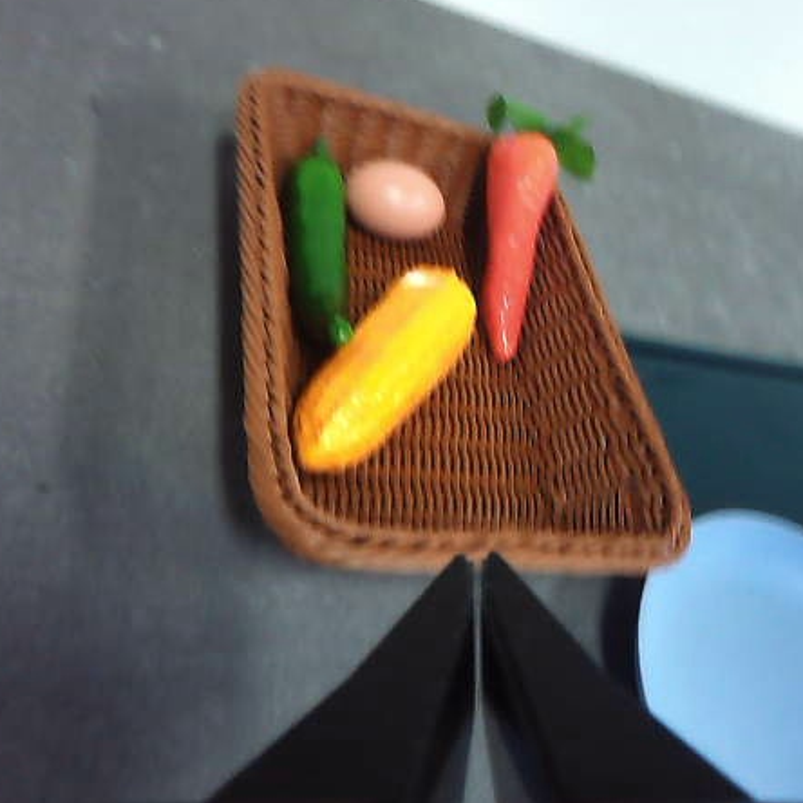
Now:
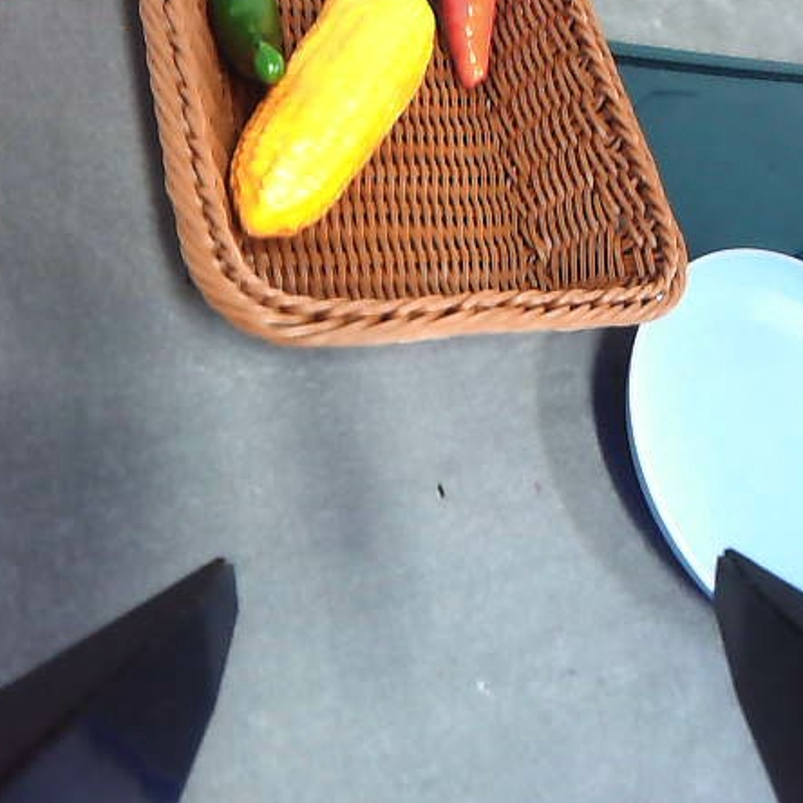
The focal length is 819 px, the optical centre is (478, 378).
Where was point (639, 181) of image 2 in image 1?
[647, 449]
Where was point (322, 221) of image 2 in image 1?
[365, 461]
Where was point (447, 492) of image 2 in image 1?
hidden
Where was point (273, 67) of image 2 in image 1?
[344, 335]
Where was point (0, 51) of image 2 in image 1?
[114, 307]
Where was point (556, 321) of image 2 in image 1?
[570, 563]
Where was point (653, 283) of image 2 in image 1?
[660, 536]
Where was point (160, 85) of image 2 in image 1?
[250, 343]
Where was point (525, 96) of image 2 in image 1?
[548, 372]
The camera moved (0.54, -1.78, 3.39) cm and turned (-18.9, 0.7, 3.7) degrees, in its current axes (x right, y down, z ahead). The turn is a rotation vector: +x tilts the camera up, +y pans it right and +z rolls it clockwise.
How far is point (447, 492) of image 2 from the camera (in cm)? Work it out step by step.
In image 1: hidden, so can't triangulate
Estimated depth ≈ 32.6 cm
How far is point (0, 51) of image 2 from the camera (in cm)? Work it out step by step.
In image 1: (114, 307)
Lens distortion: small
Without the rotation = (114, 307) rotated by (18.9, -0.7, -3.7) degrees = (57, 42)
Disparity in x = 57 − 0 = 57 px
Pixels from centre = 57 − 478 = -421 px
Depth = (focal length × move right − pixels from centre × move ahead) / disparity = (819 × 0.54 − (-421) × 3.39) / 57 = (442.26 − (-1427.19)) / 57 = 1869.45 / 57 = 32.8 cm
